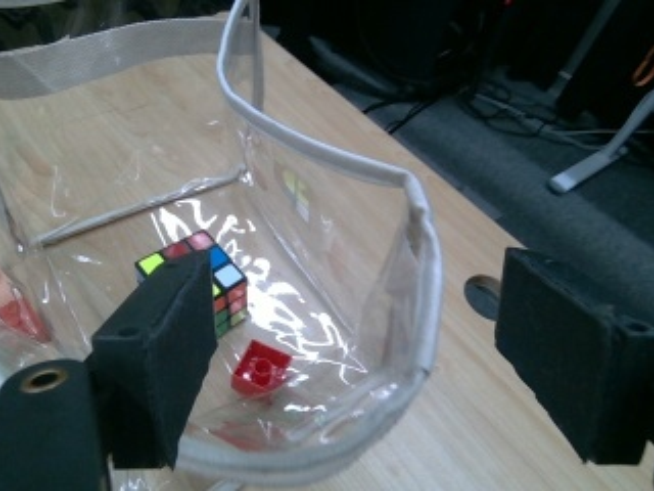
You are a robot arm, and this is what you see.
As seen in the frame, should the colour cube located at column 229, row 281 be carried up or down to reach the glossy hollow red brick located at column 260, row 373?
down

I'm curious, is the glossy hollow red brick located at column 260, row 373 narrower than 20 millimetres?
no

